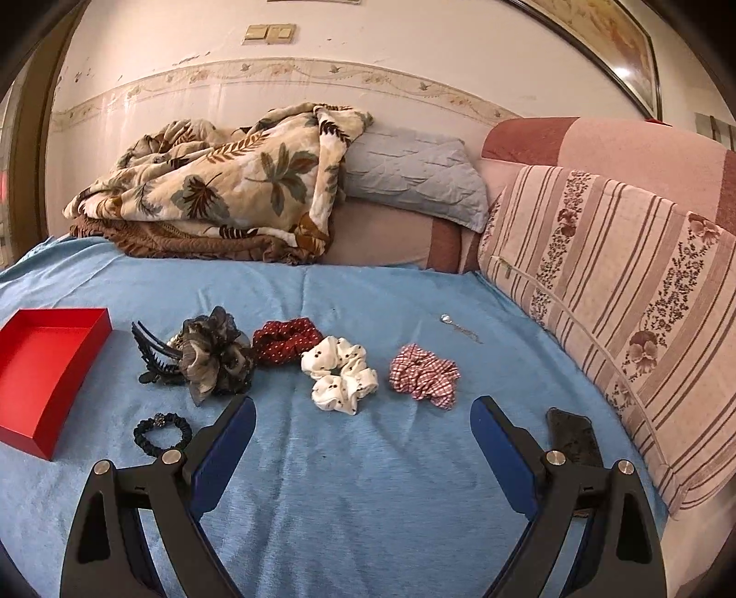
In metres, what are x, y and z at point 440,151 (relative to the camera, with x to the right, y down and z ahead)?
(0.210, -0.454, 0.654)

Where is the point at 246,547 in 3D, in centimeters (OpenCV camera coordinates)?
(-8.0, 15.8, 13.4)

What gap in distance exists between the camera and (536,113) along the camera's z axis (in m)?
0.739

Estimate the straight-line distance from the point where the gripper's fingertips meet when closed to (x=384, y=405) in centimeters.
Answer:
16.7

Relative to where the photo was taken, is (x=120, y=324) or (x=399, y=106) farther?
(x=399, y=106)

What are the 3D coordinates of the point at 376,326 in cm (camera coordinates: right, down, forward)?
(1.9, 1.3, 41.8)

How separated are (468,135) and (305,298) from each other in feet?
2.713

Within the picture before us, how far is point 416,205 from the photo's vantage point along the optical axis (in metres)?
0.609

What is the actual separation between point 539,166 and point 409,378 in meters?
0.557

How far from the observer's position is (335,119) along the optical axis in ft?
1.857

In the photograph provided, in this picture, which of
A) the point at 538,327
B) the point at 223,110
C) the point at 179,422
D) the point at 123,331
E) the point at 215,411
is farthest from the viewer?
the point at 223,110

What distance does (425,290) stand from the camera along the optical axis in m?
0.557

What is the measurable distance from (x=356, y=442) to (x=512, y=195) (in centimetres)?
62.4

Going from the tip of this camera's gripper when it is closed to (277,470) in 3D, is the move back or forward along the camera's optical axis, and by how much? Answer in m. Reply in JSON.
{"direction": "forward", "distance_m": 0.071}

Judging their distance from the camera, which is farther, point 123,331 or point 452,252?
point 452,252

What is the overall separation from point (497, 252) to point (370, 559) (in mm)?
630

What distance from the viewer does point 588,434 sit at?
247 millimetres

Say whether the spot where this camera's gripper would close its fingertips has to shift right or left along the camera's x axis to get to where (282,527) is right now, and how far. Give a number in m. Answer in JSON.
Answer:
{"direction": "left", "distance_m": 0.059}

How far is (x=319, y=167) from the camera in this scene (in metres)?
0.512

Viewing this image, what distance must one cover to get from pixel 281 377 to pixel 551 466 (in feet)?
0.923

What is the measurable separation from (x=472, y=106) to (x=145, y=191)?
40.59 inches

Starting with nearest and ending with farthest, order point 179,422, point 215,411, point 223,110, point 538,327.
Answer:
1. point 179,422
2. point 215,411
3. point 538,327
4. point 223,110

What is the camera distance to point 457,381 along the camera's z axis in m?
0.335

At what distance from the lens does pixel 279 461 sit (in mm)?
209

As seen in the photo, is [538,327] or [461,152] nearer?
[538,327]

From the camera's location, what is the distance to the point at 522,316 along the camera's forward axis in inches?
20.50

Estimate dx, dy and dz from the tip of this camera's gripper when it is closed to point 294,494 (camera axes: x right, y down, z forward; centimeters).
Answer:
(-5.4, 10.0, 5.4)
